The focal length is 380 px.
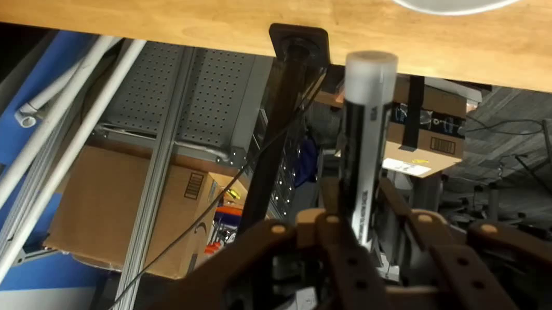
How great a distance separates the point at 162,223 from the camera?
110.8 centimetres

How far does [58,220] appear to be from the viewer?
1.12 meters

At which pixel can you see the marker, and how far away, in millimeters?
(363, 136), 134 millimeters

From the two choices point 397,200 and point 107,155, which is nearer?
point 397,200

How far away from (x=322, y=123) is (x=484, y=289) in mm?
2890

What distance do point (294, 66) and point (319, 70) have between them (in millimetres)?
56

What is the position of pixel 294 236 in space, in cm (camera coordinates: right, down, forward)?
(0.6, 2.6, 12.3)

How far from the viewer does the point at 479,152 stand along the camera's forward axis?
2.92m

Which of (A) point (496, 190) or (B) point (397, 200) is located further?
(A) point (496, 190)

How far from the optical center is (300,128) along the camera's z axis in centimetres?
273.2

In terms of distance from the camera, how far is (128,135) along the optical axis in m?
1.16

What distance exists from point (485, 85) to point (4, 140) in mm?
1551

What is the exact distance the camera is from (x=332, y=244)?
10.6 centimetres

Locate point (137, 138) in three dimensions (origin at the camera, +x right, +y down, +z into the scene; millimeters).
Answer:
(-414, -49, 1158)

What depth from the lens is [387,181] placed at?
15.9cm

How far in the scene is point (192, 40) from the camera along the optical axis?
1.902ft

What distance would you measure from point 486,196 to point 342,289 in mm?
4251

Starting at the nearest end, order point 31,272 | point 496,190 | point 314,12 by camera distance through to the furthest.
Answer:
point 314,12, point 31,272, point 496,190
